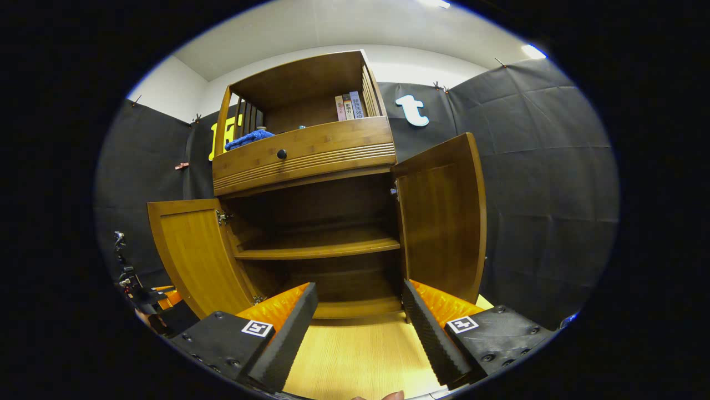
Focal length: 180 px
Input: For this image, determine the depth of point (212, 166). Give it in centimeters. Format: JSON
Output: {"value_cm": 42.6}
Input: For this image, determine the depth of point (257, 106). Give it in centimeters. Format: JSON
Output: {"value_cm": 70.1}
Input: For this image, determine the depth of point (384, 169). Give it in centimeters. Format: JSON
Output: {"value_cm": 44.3}
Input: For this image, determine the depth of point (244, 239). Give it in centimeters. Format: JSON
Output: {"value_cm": 55.9}
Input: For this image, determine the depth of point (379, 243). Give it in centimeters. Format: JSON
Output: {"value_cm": 50.2}
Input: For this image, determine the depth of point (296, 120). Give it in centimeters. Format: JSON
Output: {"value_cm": 79.6}
